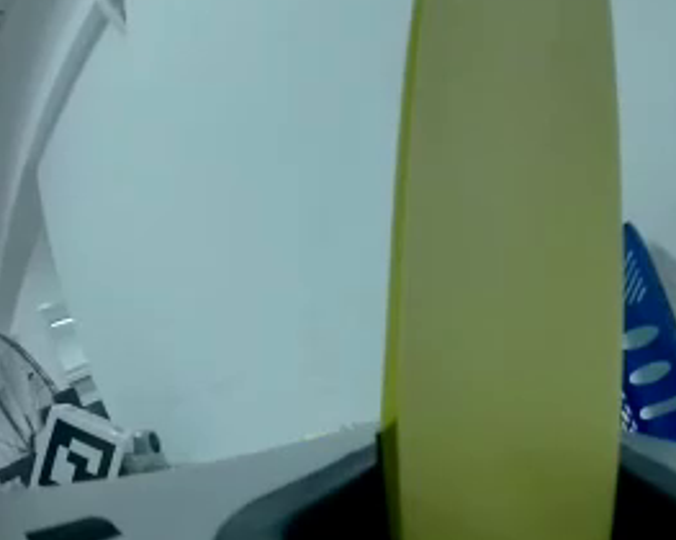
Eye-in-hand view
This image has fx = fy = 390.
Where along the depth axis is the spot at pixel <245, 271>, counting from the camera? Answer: roughly 80.2cm
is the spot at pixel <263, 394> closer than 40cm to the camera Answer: nope
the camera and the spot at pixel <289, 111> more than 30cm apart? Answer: yep
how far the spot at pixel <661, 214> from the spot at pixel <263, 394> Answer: roughly 81.3cm
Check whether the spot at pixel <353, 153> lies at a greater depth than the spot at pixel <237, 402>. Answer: nope
